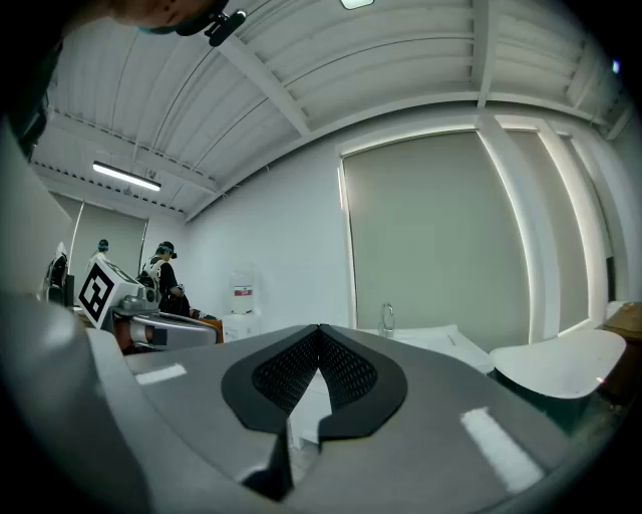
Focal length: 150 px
Pixel <209, 212> — depth? I'd say 2.60 m.
Need depth of pixel <344, 118> from the camera. Maybe 1.18 m.
Give me the range from the camera to pixel <369, 347>. That's 0.07 m.
Please tell me the depth of pixel <246, 182> as seen from the camera. I'd say 2.08 m.
Along the viewing direction, how far away is pixel <379, 150>? 1.34 m.
